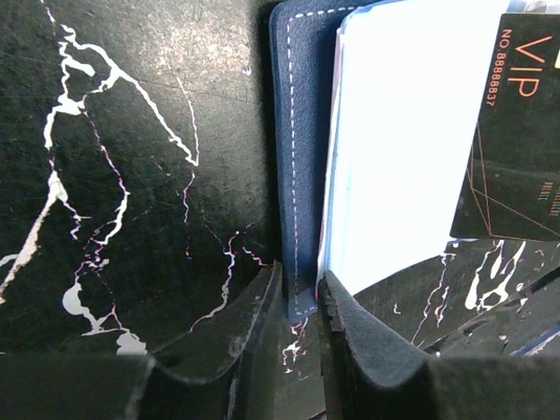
Which of the black credit card at (559, 120) and the open card holder at (303, 120) is the camera farther from?
When the black credit card at (559, 120) and the open card holder at (303, 120) are compared by camera distance, the farther is the black credit card.
Which of point (450, 222) and the counter at (57, 173) is the camera farther from?
When point (450, 222) and the counter at (57, 173) are compared by camera distance, the farther is point (450, 222).
Which of point (486, 411) and point (425, 190) is the camera farther from?
When point (486, 411) and point (425, 190) are compared by camera distance, the farther is point (425, 190).
Which of point (10, 43) and point (431, 166) is the camera farther from?
When point (10, 43) and point (431, 166) are compared by camera distance, the farther is point (431, 166).
